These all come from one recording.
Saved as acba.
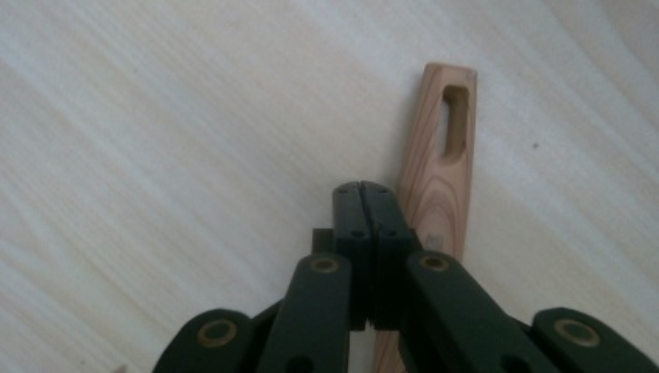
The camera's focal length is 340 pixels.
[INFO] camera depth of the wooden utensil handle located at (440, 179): 4 inches
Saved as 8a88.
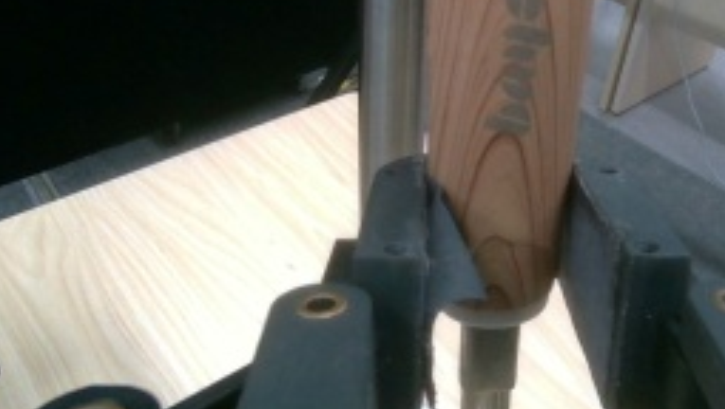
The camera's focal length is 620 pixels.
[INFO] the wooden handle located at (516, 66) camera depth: 3 inches
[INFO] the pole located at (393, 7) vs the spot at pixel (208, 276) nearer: The pole located at (393, 7)
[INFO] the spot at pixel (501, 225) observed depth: 4 inches
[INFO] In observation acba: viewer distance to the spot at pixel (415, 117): 4 inches
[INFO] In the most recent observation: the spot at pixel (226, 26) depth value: 40 inches
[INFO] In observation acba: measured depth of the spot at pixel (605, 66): 4 inches
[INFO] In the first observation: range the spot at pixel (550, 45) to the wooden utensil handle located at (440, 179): 2 inches
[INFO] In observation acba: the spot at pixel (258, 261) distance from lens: 5 inches
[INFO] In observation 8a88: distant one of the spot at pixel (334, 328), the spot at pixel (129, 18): The spot at pixel (129, 18)
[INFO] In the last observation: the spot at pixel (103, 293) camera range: 19 inches
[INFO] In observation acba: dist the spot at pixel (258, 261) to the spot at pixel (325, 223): 1 inch
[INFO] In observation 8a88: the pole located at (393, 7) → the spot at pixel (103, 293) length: 16 inches
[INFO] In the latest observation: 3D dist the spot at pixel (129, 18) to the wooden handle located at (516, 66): 38 inches
